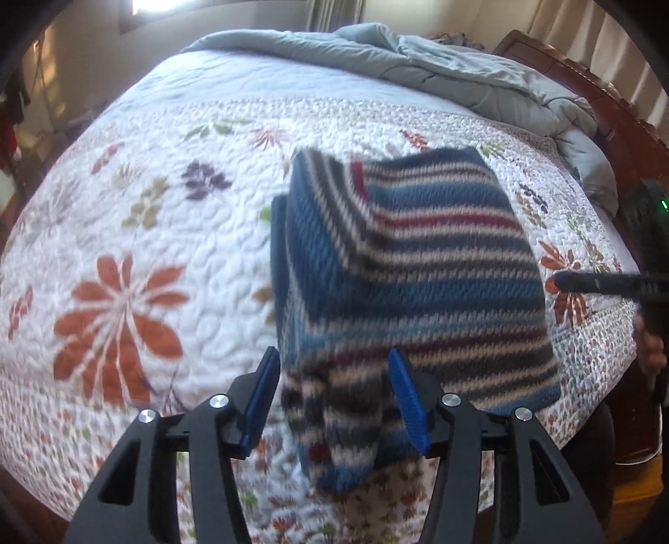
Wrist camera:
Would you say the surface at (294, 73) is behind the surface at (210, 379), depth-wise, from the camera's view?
yep
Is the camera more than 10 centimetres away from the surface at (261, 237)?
yep
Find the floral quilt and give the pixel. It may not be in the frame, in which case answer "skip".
(146, 209)
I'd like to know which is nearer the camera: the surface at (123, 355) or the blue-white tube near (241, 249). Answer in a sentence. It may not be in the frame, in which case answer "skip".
skip
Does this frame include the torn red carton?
nope
